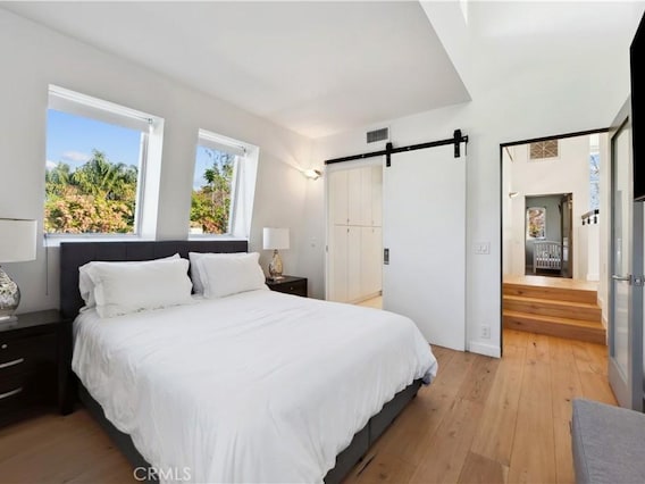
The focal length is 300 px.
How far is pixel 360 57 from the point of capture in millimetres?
2482

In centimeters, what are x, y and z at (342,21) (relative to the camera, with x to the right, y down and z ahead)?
(14, -151, 208)

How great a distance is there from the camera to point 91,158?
8.97 ft

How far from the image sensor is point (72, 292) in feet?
7.80

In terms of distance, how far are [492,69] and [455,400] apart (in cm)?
299

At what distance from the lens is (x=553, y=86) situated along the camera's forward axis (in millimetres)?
2790

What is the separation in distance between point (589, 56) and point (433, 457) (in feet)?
11.2

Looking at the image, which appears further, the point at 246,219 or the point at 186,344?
the point at 246,219

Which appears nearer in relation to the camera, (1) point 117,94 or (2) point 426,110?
(1) point 117,94

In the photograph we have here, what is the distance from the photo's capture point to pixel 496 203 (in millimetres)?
3079

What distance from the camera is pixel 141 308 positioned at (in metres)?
2.28

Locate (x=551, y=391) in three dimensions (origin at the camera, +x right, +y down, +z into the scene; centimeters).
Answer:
(180, 118, 237)

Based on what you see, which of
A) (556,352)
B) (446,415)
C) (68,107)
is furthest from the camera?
(556,352)

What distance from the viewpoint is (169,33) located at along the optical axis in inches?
90.0

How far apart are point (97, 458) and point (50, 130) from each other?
2.45 meters

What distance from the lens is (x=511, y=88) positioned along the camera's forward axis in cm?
300

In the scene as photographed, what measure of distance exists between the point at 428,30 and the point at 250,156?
2.47 meters

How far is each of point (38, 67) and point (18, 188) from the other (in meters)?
0.89

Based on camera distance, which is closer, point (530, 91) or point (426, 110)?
point (530, 91)

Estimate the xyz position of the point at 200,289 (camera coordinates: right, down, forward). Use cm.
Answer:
(-120, 46, 300)

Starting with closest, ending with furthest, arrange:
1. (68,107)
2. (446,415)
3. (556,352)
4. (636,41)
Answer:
(636,41), (446,415), (68,107), (556,352)

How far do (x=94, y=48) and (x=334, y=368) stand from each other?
3.08m

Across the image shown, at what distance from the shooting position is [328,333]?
1816 mm
